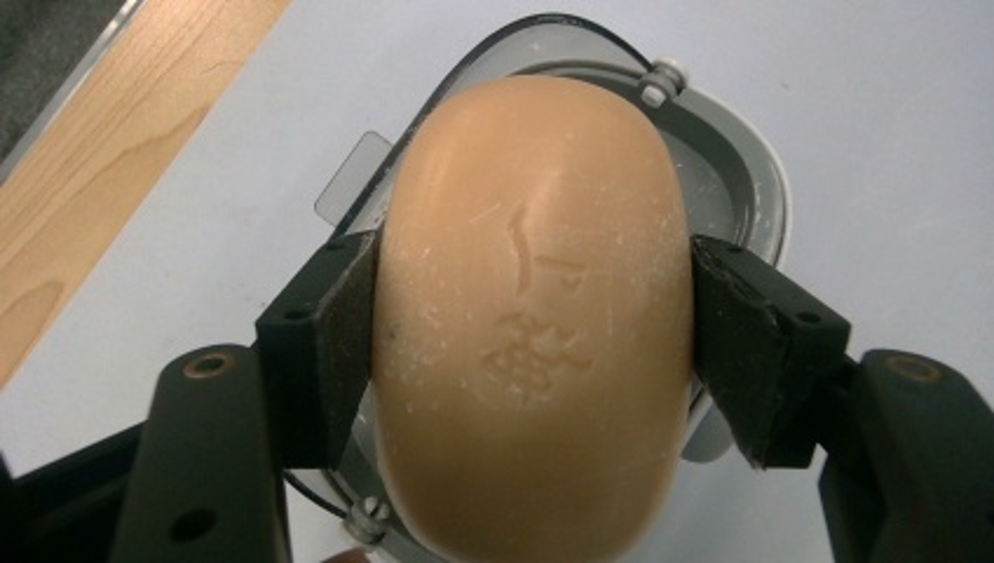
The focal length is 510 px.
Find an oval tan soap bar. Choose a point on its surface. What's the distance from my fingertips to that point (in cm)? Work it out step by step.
Where the fingertips would meet: at (519, 259), depth ≈ 10.8 cm
Oval tan soap bar: at (533, 320), depth ≈ 7.6 cm
Forward = object depth - fingertip depth = 7.6 - 10.8 = -3.2 cm
Right of the fingertips ≈ 0.1 cm
Down from the fingertips ≈ 1.0 cm
Straight-line distance = √(forward² + right² + down²) = √((-3.2)² + 0.1² + 1.0²) = 3.4 cm
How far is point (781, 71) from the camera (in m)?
0.17
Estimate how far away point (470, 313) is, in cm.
7.7
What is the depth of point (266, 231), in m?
0.17
